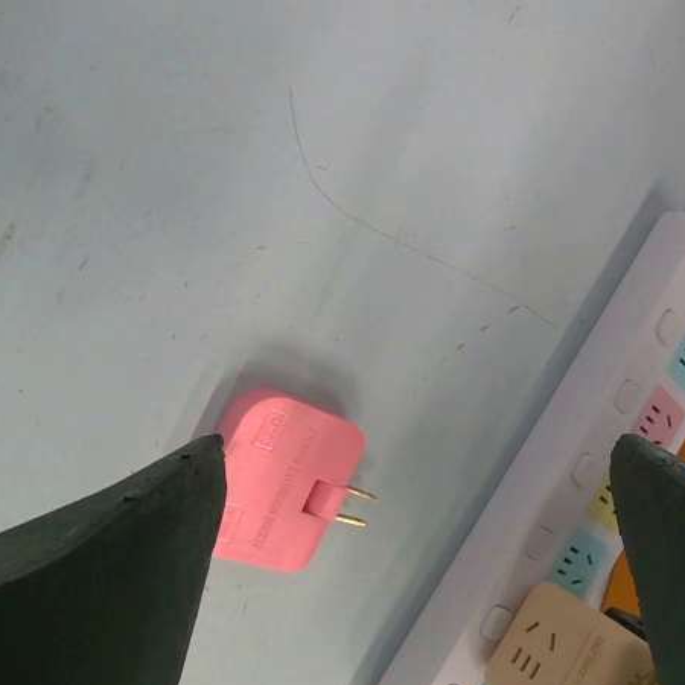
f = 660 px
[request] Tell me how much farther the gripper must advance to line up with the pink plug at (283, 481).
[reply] ~46 mm.
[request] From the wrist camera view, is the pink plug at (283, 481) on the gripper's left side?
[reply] Yep.
